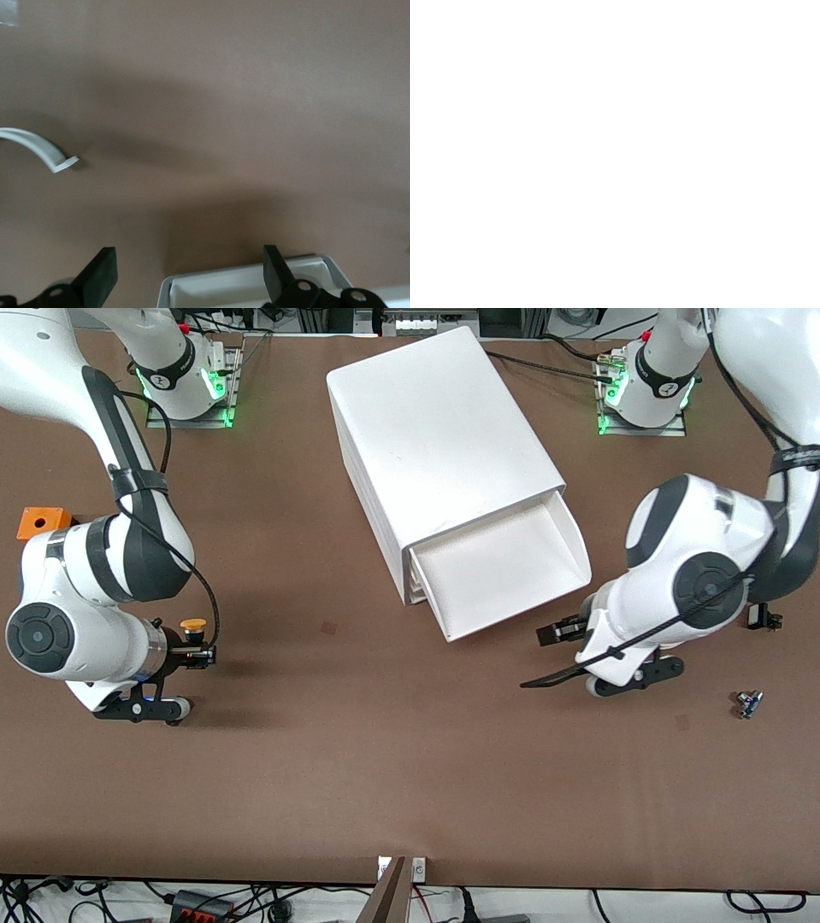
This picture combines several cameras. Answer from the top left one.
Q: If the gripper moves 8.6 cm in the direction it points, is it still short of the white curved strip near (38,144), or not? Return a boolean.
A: true
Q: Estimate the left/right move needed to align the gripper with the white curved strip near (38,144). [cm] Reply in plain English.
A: The lateral move that lines the hand up with the white curved strip near (38,144) is 21.5 cm to the left.
